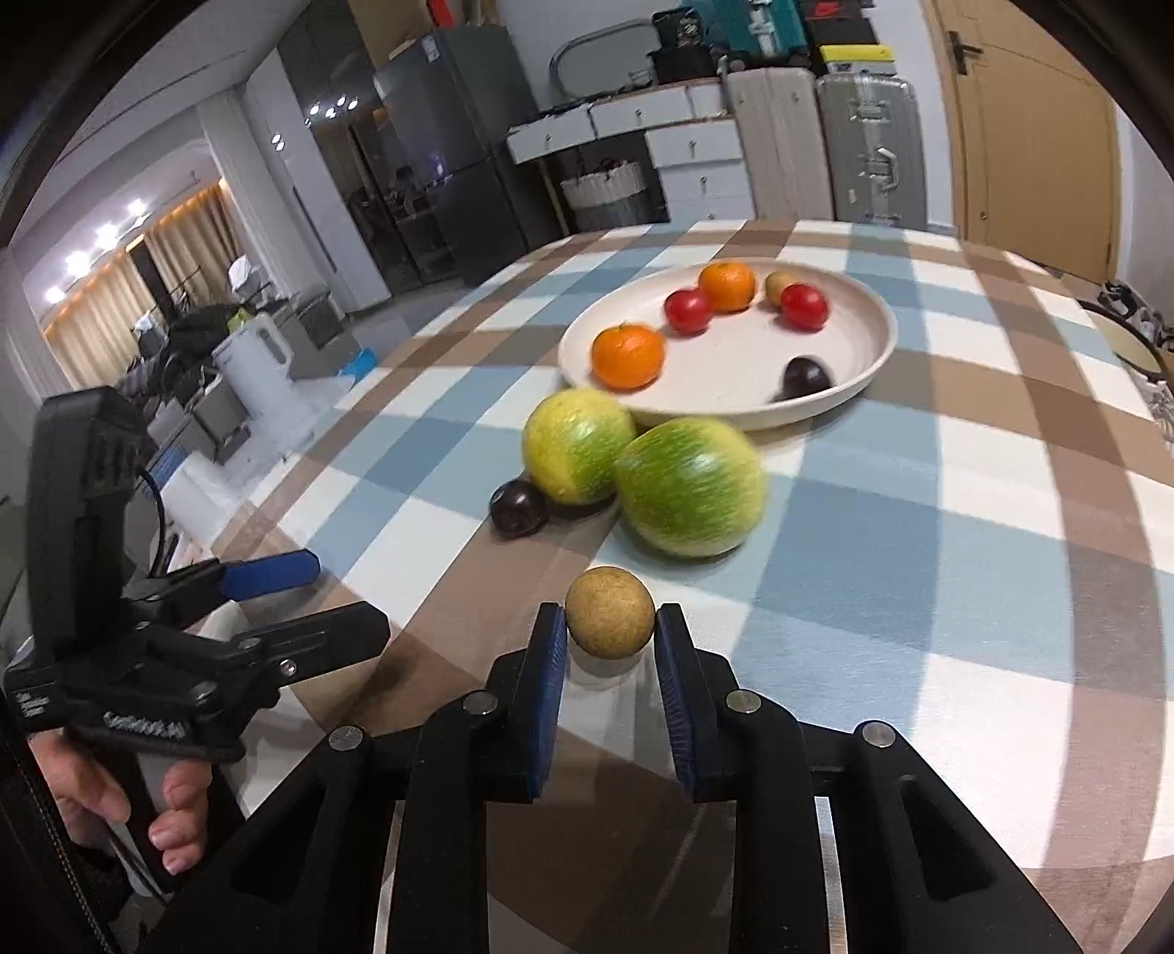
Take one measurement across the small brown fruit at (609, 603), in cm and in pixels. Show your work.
True size ≈ 2.6 cm
Edges: (609, 566), (609, 659)
Size in the image = 659 - 566 = 93 px
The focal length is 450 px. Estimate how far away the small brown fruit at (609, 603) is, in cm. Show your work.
Depth = focal length · true size / size in the image = 450 · 2.6 / 93 = 12.6 cm
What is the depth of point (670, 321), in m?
0.271
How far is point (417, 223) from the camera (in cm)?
204.7
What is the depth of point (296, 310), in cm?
132.8
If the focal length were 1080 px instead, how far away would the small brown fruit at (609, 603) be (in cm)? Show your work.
Depth = focal length · true size / size in the image = 1080 · 2.6 / 93 = 30.2 cm
